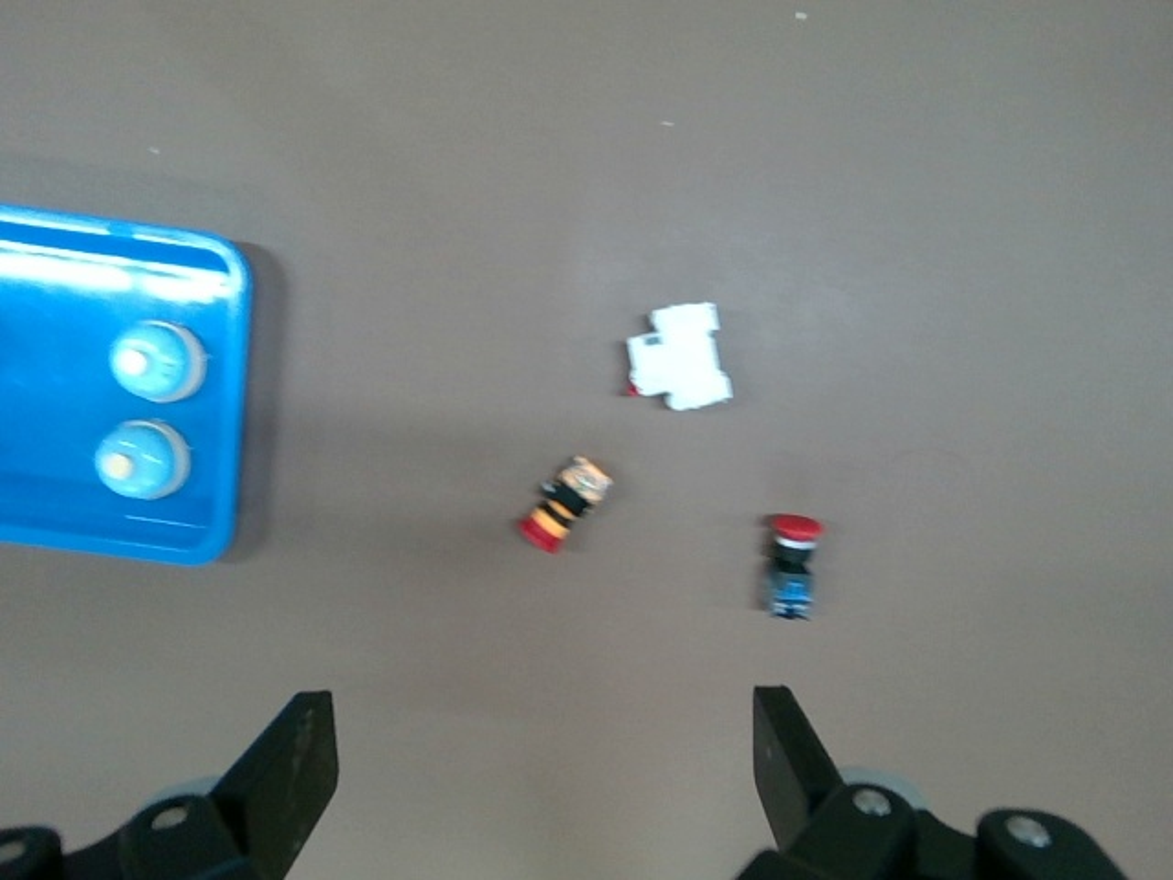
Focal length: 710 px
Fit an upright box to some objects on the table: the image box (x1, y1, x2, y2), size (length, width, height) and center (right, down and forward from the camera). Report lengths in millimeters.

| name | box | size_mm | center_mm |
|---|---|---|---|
| small toy figure | [764, 513, 823, 620] | [78, 37, 35] | [162, 99, 568] |

